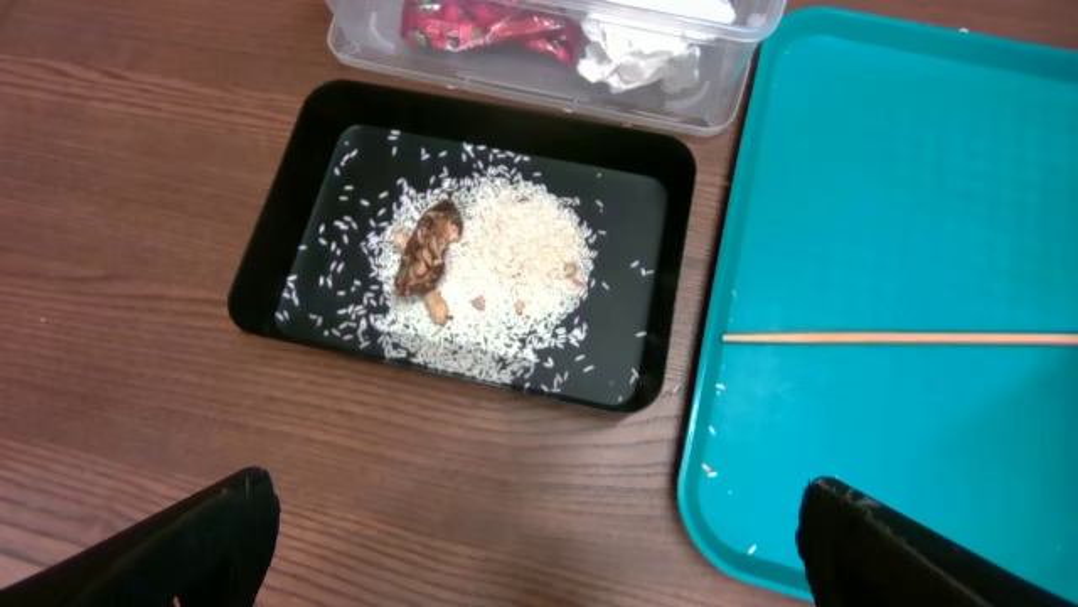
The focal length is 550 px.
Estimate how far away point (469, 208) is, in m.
0.385
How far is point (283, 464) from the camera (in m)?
0.344
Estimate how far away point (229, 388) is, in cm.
35.8
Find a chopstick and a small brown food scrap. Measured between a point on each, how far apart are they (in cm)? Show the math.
Chopstick: at (839, 336), depth ≈ 35.4 cm
Small brown food scrap: at (440, 226), depth ≈ 36.7 cm
Offset across the image ≈ 27.2 cm
Depth offset = 36.7 − 35.4 = 1.3 cm
Total distance = √(offset across the image² + depth offset²) = √(27.2² + 1.3²) = 27.2 cm
